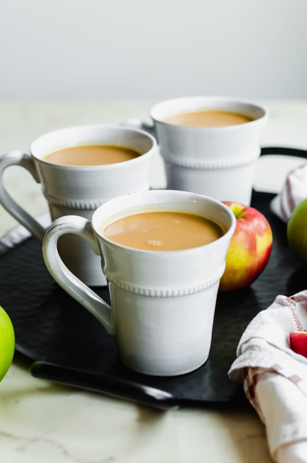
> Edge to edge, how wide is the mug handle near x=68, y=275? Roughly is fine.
36 millimeters
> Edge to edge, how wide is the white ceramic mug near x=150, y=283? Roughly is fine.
111 millimeters
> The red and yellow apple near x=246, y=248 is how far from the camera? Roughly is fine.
677 millimeters
